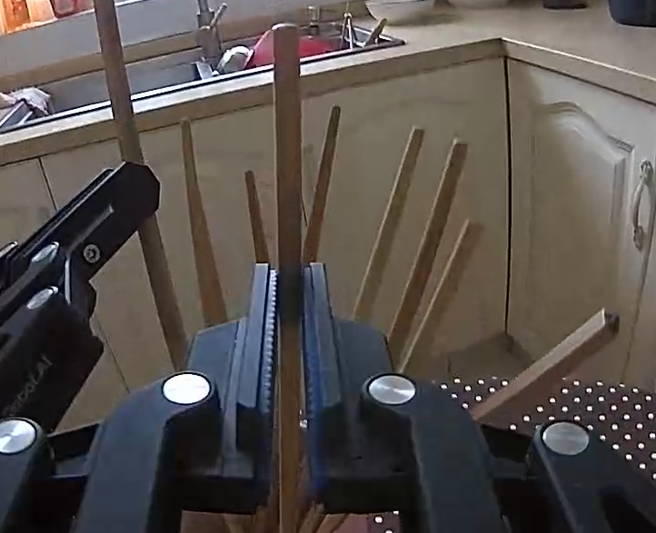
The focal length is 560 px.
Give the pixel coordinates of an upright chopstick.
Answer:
[285, 144]

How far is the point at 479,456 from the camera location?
0.072 metres

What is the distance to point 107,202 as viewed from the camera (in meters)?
0.153

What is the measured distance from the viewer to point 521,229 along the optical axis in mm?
1144

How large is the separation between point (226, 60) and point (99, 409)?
0.777m

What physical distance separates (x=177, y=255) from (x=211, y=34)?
0.560 m

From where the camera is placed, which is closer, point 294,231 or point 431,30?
point 294,231

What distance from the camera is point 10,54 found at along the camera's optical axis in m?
1.196

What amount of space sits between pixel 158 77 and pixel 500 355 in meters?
1.069

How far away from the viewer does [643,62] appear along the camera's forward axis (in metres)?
0.704

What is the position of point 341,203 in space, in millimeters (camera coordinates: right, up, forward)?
(24, 115, 1025)

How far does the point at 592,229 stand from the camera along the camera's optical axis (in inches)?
35.36

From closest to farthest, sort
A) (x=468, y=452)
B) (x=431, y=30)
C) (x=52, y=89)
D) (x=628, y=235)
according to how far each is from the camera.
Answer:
1. (x=468, y=452)
2. (x=628, y=235)
3. (x=431, y=30)
4. (x=52, y=89)

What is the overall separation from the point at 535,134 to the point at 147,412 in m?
1.026

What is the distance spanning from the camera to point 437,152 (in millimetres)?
1035

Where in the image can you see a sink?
(138, 91)

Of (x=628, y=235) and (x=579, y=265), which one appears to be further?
(x=579, y=265)

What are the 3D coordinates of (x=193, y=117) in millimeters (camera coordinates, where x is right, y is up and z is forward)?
(-221, 242, 881)

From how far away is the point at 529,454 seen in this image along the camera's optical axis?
77mm
